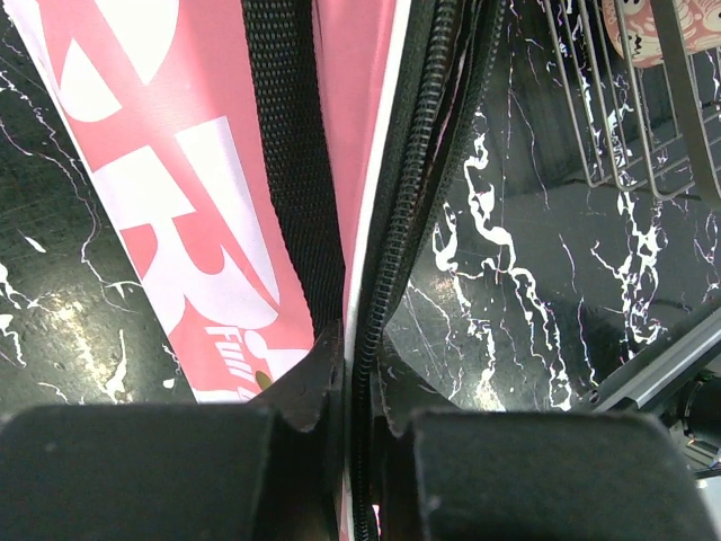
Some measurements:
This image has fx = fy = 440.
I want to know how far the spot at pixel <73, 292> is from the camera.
22 cm
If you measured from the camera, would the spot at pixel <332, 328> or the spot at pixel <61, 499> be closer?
the spot at pixel <61, 499>
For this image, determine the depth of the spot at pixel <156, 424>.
3 cm
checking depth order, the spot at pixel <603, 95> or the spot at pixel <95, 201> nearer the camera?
the spot at pixel <95, 201>
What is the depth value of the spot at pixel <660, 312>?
41 cm
